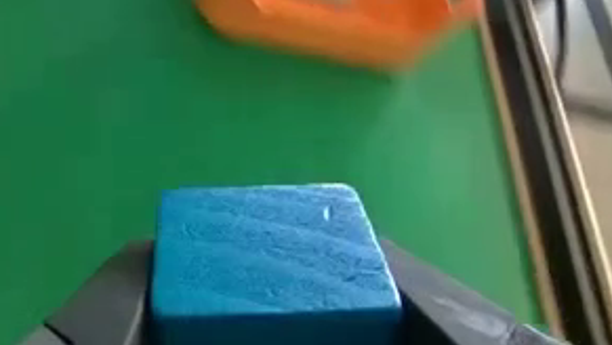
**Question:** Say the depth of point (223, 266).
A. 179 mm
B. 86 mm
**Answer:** B.

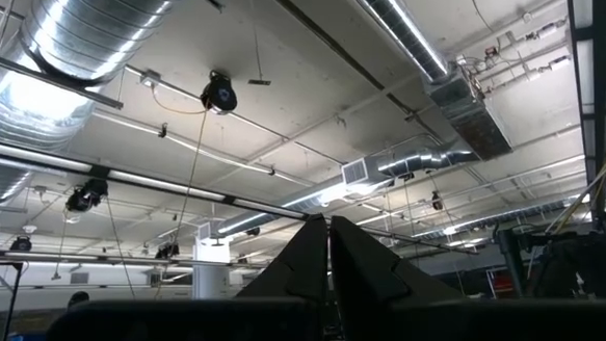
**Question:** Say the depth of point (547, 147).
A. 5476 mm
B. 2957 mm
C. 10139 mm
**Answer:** B.

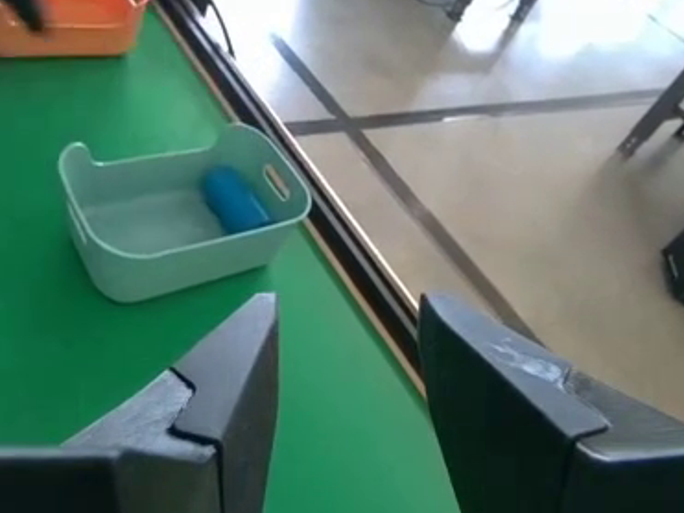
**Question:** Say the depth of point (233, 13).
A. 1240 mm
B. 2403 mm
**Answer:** B.

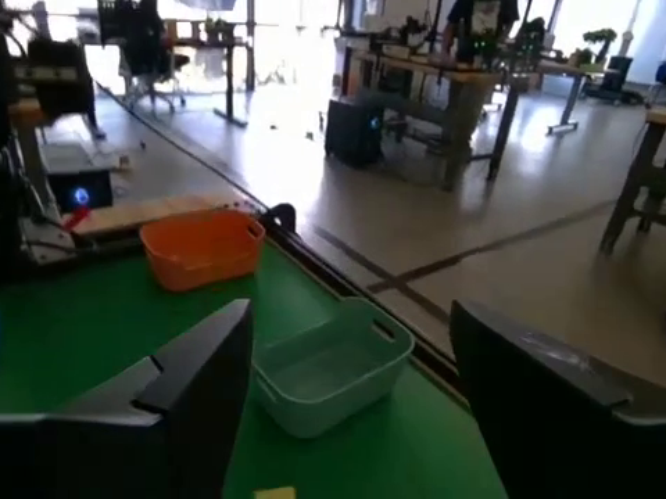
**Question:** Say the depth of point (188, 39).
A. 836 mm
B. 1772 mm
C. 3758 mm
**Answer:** C.

